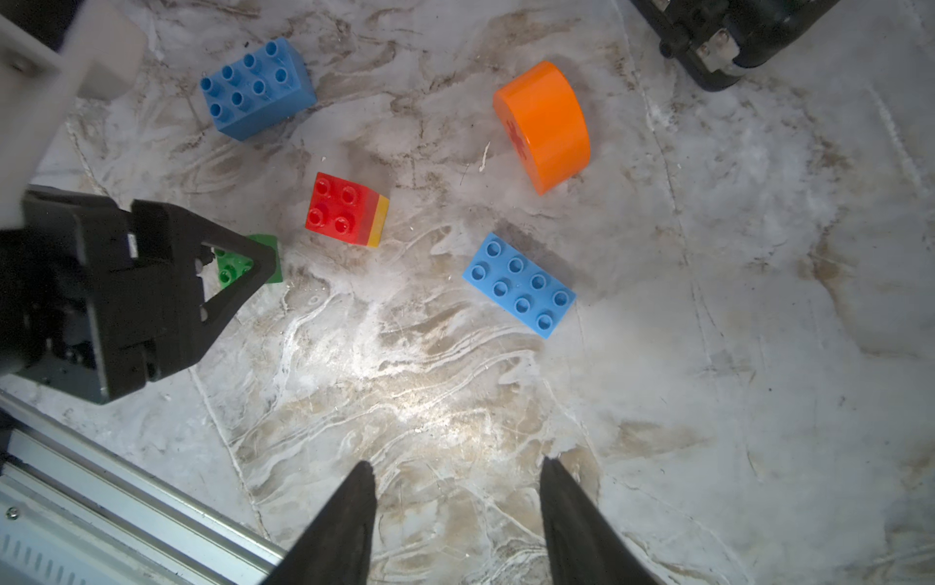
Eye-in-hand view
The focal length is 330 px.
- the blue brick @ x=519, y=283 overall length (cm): 6.4
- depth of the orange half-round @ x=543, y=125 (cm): 17.5
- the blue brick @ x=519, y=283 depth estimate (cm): 19.9
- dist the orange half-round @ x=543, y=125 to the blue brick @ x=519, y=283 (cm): 8.2
